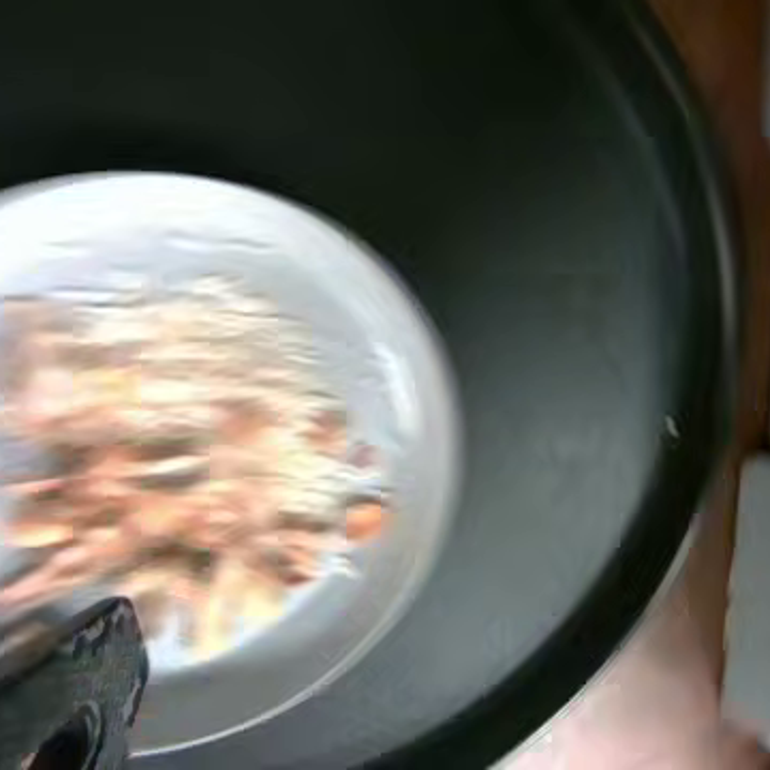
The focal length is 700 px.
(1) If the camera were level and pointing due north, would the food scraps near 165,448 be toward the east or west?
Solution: west
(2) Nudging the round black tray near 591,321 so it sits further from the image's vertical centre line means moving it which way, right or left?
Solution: right
